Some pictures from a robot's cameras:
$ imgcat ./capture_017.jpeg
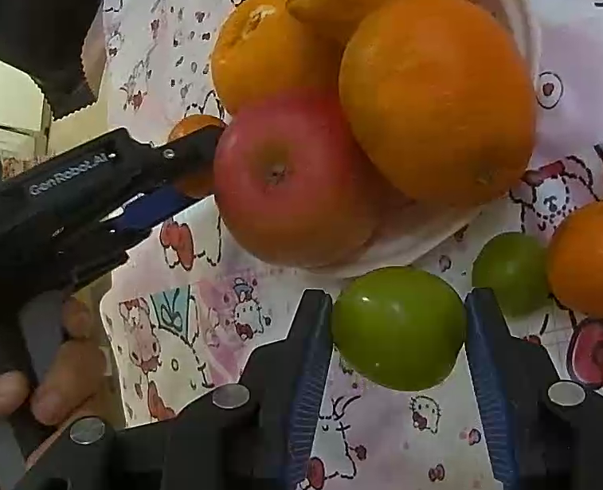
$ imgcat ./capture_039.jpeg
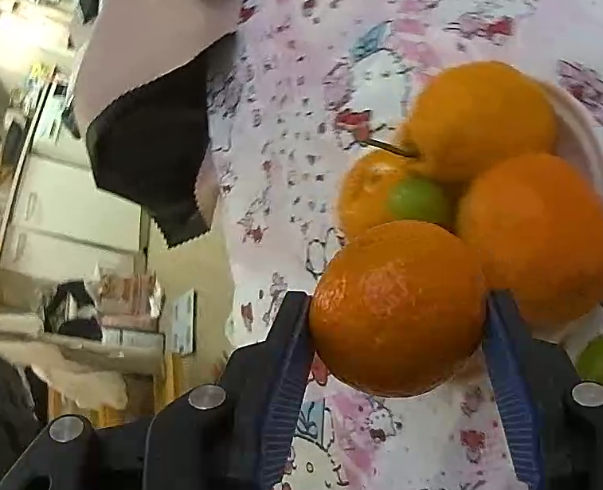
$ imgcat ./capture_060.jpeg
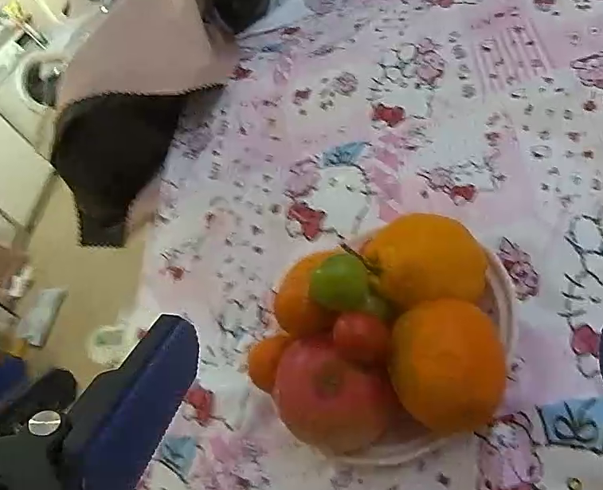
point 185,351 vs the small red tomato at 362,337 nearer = point 185,351
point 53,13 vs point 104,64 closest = point 104,64
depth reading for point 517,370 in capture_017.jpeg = 80mm
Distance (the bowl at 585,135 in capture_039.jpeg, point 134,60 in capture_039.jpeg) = 550mm
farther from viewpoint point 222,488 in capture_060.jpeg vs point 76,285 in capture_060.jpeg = point 76,285 in capture_060.jpeg
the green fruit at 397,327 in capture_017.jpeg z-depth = 109mm
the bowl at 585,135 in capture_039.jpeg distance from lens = 227mm
